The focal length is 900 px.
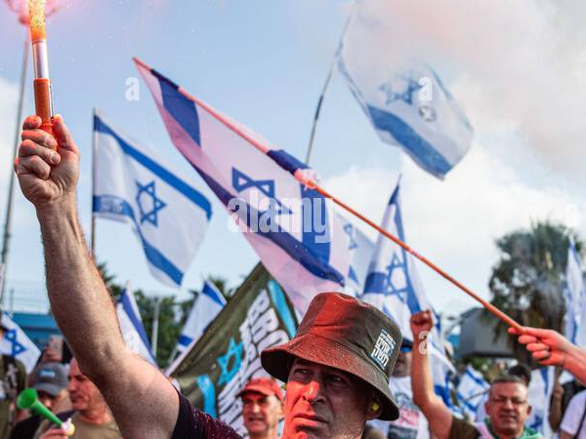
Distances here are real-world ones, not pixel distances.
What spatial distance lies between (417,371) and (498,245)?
35737 mm

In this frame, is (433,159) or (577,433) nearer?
(433,159)

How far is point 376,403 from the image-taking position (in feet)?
9.41

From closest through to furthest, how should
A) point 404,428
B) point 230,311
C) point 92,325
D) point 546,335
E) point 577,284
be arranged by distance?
point 92,325 < point 546,335 < point 230,311 < point 404,428 < point 577,284

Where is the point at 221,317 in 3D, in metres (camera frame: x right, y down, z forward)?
(-0.54, 0.74, 6.77)

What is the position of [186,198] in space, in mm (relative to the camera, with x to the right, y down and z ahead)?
(-1024, -197, 8654)

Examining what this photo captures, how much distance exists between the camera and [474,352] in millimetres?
41220

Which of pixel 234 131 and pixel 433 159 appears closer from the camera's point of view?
pixel 234 131

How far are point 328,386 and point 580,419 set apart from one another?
22.6 ft

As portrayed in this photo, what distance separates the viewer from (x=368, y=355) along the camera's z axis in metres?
2.76

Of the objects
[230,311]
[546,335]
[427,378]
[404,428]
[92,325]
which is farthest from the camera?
[404,428]

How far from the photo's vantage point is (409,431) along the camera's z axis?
8516mm

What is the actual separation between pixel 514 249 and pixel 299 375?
1474 inches

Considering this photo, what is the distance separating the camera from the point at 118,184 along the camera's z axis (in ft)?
27.8

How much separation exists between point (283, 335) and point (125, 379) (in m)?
4.50

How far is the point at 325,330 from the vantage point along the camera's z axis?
2.74 m

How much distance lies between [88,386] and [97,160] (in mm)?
3466

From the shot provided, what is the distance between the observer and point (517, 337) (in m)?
4.02

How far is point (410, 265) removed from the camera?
8.73m

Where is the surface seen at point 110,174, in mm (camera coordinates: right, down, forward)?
(-1704, -421, 8460)

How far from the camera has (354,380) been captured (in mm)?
2746

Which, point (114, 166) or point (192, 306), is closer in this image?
point (114, 166)

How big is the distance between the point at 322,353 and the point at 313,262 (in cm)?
347
